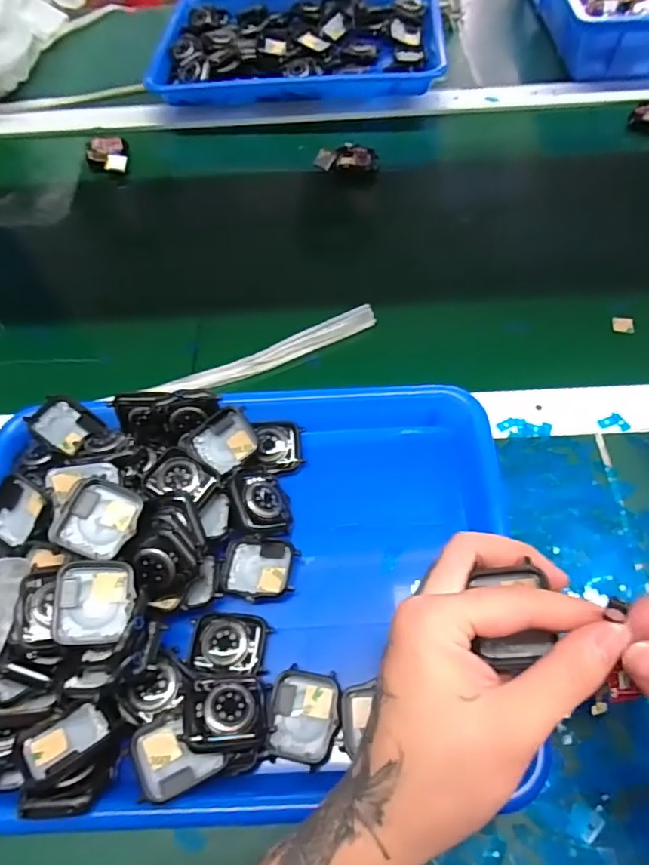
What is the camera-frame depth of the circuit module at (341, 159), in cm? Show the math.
Edge pixels: (314, 159), (377, 167)
Real span parallel to the image plane ≈ 6.5 cm
Span in the image = sqrt((377 - 314)^2 + (167 - 159)^2) = 64 px
Focal length ≈ 530 px
Depth = focal length * real span / span in the image = 530 * 6.5 / 64 = 53.8 cm
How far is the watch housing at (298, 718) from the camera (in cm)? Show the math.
Edge pixels: (303, 671), (303, 765)
Real span parallel to the image plane ≈ 5.1 cm
Span in the image = 765 - 671 = 94 px
Depth = focal length * real span / span in the image = 530 * 5.1 / 94 = 28.8 cm
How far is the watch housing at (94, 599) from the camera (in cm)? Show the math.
Edge pixels: (94, 563), (94, 647)
Real span parallel to the image plane ≈ 4.4 cm
Span in the image = 647 - 563 = 84 px
Depth = focal length * real span / span in the image = 530 * 4.4 / 84 = 27.8 cm
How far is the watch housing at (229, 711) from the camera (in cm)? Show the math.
Edge pixels: (182, 716), (267, 716)
Real span parallel to the image plane ≈ 4.4 cm
Span in the image = 267 - 182 = 85 px
Depth = focal length * real span / span in the image = 530 * 4.4 / 85 = 27.4 cm
